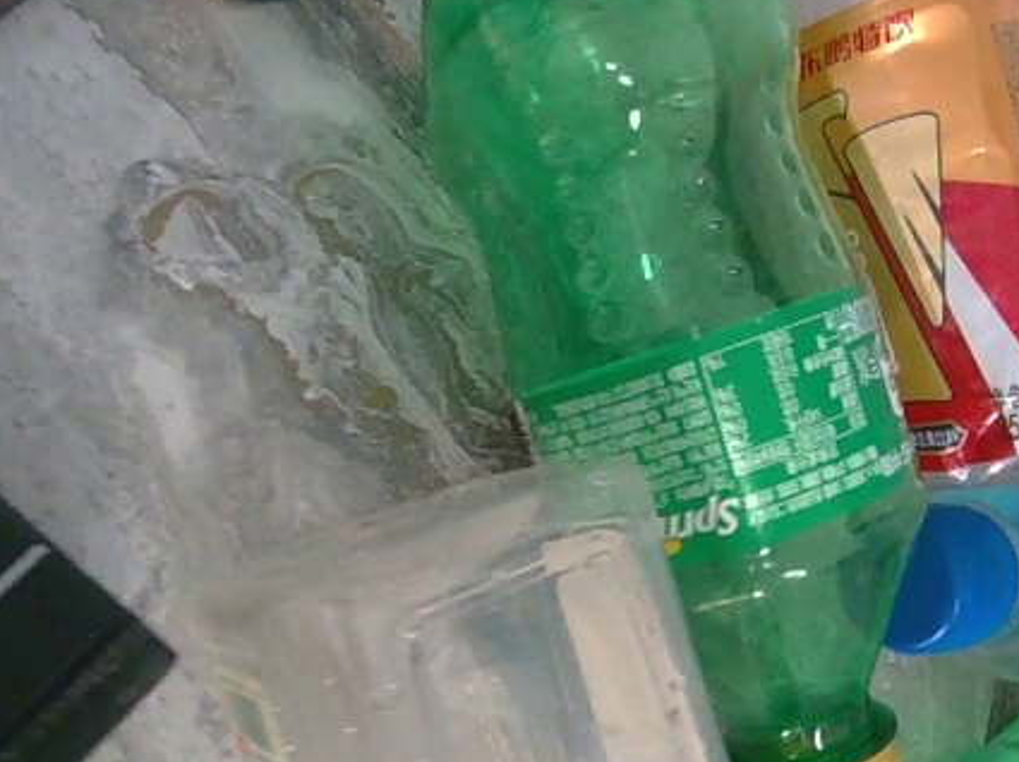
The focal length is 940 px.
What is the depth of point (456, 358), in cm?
17.4
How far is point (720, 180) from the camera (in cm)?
13.5
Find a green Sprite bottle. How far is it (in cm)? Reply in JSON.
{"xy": [684, 355], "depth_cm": 13.2}
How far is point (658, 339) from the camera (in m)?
0.14
